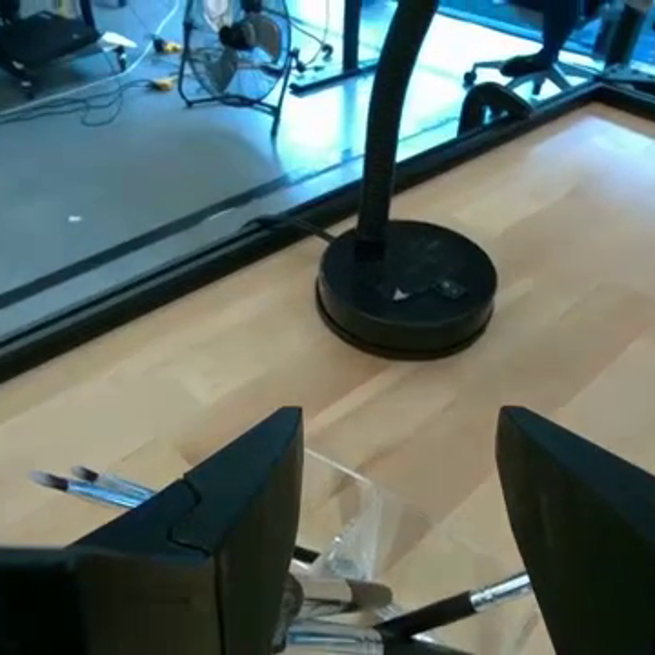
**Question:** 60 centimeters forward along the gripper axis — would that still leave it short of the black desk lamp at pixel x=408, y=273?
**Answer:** No.

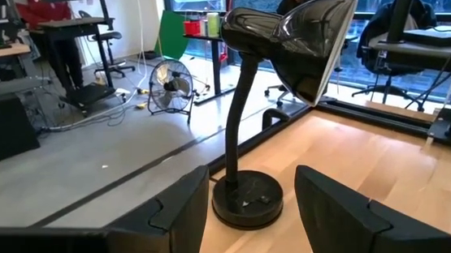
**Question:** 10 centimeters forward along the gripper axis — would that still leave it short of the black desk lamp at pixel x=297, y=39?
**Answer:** Yes.

